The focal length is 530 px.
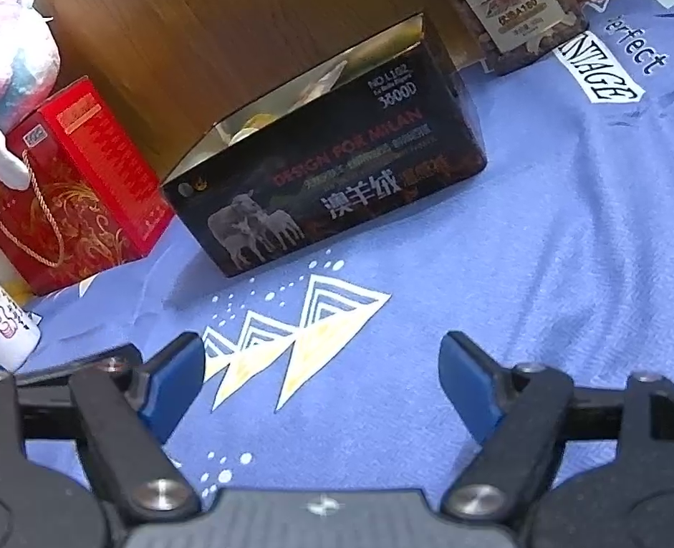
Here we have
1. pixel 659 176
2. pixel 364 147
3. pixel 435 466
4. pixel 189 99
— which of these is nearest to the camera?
pixel 435 466

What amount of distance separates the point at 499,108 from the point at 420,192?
96mm

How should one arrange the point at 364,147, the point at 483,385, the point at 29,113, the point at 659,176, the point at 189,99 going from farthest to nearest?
1. the point at 189,99
2. the point at 29,113
3. the point at 364,147
4. the point at 659,176
5. the point at 483,385

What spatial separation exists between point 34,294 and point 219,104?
346 millimetres

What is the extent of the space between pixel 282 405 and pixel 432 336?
0.076 metres

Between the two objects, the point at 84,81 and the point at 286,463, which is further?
the point at 84,81

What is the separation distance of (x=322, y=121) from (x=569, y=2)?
0.232 m

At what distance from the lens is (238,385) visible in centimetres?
26.9

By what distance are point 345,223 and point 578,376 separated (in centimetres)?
19.4

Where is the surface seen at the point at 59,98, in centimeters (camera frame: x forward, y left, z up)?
(46.4, 28.0, 17.1)

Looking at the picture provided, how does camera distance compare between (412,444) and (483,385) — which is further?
(412,444)

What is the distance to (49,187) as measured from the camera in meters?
0.491

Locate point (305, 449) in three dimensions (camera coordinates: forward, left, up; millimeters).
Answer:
(211, 12, -73)

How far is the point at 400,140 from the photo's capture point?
0.950 feet

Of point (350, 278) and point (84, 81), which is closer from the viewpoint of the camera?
point (350, 278)

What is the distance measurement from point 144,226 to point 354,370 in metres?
0.384

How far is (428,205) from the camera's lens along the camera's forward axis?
0.990 feet

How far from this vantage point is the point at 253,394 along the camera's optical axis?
258 mm

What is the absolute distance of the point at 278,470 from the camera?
0.687 feet

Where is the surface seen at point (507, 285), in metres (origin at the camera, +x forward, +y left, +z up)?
(0.215, -0.071, -0.006)

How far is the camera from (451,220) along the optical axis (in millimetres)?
273

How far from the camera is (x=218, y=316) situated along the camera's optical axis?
1.092 ft

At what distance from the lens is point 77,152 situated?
47.3 centimetres
